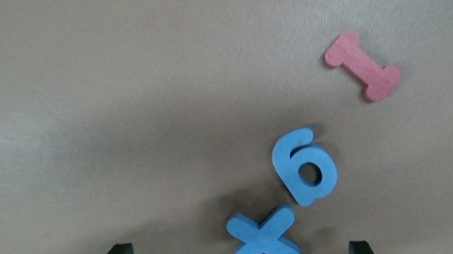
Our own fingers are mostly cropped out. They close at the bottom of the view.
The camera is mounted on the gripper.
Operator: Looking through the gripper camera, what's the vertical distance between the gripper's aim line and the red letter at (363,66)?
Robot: 8.1 centimetres up.
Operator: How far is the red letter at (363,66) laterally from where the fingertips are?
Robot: Something like 5.2 centimetres to the right.
